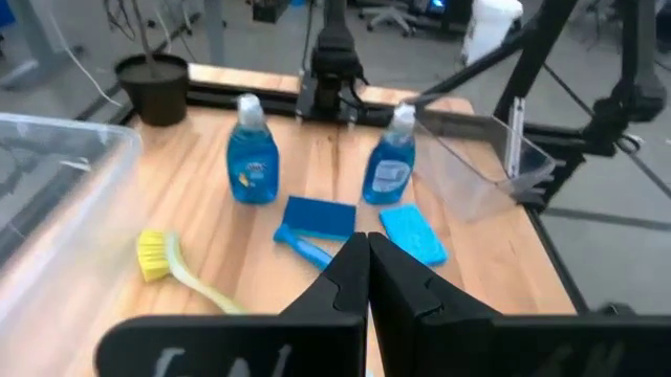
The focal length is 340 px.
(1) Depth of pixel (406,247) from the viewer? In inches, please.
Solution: 18.6 inches
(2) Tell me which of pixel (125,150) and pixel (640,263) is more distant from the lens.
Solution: Pixel (640,263)
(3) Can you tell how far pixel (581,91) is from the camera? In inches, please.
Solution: 122.1 inches
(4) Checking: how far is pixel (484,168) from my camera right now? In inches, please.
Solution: 25.9 inches
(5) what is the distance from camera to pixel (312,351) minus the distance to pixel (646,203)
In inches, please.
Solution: -80.1 inches
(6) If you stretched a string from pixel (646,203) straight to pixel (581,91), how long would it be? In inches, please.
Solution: 58.2 inches
